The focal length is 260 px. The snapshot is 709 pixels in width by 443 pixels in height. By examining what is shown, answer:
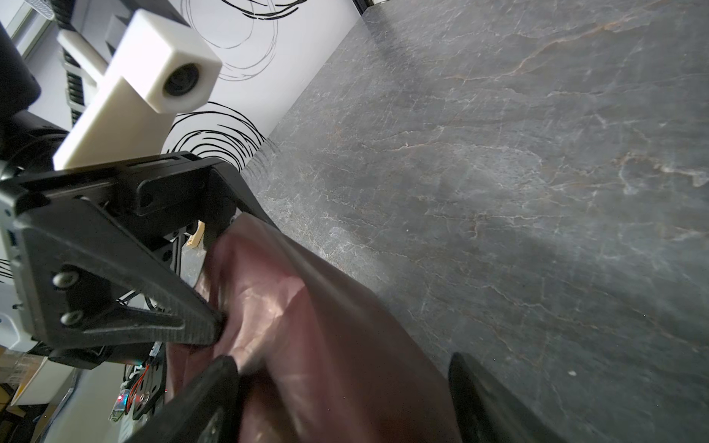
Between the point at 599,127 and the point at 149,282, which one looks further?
the point at 599,127

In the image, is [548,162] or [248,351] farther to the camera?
[548,162]

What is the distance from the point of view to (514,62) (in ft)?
0.851

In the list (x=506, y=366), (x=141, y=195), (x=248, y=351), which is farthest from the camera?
(x=506, y=366)

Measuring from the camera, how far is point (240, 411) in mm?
83

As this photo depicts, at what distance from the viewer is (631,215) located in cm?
15.4

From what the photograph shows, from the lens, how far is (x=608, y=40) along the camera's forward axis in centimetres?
21.3

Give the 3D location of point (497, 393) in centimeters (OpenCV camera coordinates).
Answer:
(4.0, 4.5, 7.4)

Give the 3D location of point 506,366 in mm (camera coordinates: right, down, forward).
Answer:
(89, 79, 155)

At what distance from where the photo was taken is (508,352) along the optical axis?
0.514 ft

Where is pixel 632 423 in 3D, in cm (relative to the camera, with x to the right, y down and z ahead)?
(12.5, 8.5, 12.0)

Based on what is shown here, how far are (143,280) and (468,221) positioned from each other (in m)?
0.210

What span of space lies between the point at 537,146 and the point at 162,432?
260 millimetres

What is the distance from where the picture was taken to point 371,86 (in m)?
0.414

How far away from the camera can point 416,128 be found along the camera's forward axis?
0.302 metres

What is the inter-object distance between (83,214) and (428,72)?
36.4 cm

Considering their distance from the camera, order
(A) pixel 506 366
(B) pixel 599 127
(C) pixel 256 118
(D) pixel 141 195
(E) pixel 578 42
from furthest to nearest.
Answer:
1. (C) pixel 256 118
2. (E) pixel 578 42
3. (B) pixel 599 127
4. (A) pixel 506 366
5. (D) pixel 141 195

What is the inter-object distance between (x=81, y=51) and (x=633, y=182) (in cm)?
29.5

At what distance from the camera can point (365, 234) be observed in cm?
27.1

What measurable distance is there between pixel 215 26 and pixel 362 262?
591 mm

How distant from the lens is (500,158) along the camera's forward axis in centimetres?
22.0

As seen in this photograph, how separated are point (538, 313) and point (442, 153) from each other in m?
0.156

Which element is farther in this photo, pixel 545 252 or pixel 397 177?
pixel 397 177
